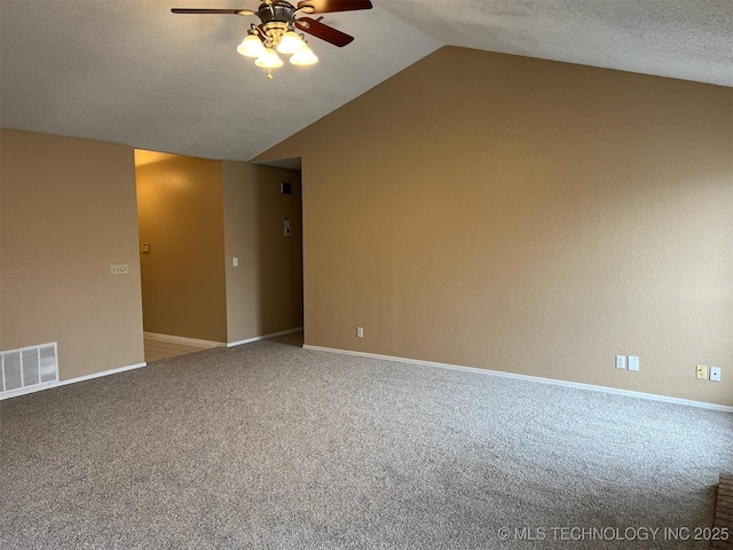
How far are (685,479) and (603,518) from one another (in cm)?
77

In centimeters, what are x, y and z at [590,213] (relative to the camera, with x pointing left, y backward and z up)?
(-203, -431, 56)

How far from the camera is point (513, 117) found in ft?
15.2

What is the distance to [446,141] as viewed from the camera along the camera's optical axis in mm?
5031

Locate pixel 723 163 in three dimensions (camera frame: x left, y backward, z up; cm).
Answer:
(-285, -379, 89)

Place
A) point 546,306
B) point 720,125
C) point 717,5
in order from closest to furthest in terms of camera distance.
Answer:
point 717,5 → point 720,125 → point 546,306

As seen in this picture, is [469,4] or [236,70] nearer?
[469,4]

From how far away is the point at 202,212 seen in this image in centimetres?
637

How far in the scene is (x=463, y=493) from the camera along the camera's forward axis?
8.70 ft

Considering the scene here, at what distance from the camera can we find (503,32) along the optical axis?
3.65 metres

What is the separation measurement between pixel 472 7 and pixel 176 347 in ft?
17.8

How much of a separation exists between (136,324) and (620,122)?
5292 millimetres

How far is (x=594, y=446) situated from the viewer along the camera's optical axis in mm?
3234

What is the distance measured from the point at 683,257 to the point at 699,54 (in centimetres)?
170

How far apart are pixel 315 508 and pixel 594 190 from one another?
354 cm

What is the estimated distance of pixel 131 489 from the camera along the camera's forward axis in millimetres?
2705

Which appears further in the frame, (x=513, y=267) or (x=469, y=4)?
(x=513, y=267)

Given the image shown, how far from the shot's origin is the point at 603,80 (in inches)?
165

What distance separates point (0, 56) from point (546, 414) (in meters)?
4.79

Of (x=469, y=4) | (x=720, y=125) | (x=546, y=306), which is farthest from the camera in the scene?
(x=546, y=306)

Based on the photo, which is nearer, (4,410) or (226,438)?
(226,438)

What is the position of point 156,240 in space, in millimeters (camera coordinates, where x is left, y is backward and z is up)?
(3052, -6895, 507)

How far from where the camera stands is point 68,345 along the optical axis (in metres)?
4.73
